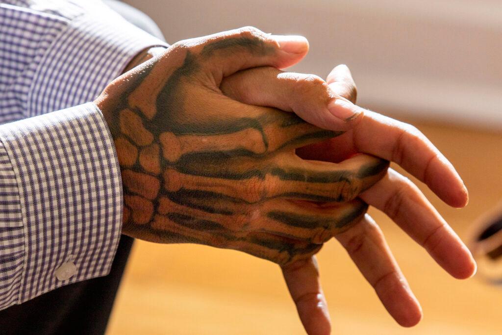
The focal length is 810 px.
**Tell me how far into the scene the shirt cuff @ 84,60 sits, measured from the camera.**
16 inches

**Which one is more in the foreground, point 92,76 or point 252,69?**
Point 252,69

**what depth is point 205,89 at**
13 inches

